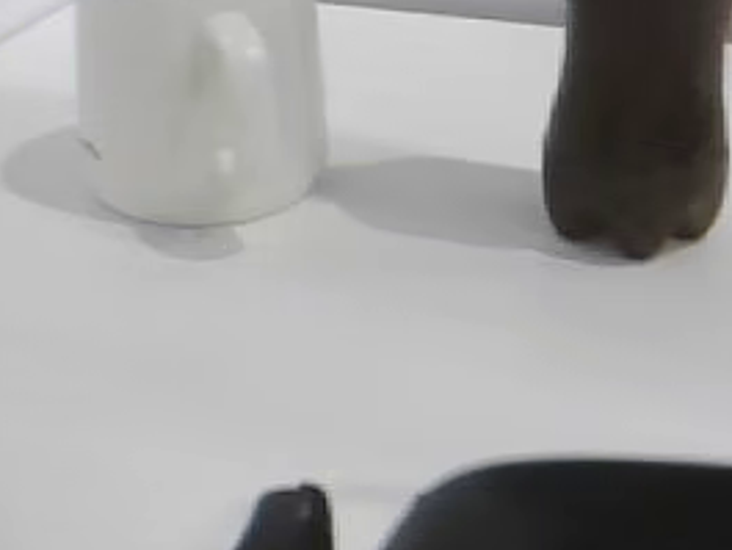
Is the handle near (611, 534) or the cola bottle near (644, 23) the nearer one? handle
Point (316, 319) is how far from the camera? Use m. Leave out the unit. 0.424
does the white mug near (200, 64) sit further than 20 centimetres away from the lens Yep.
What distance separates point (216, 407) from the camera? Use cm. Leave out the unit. 38.3
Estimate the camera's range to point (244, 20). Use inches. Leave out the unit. 17.6
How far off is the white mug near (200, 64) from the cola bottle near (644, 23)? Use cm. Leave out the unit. 14.3
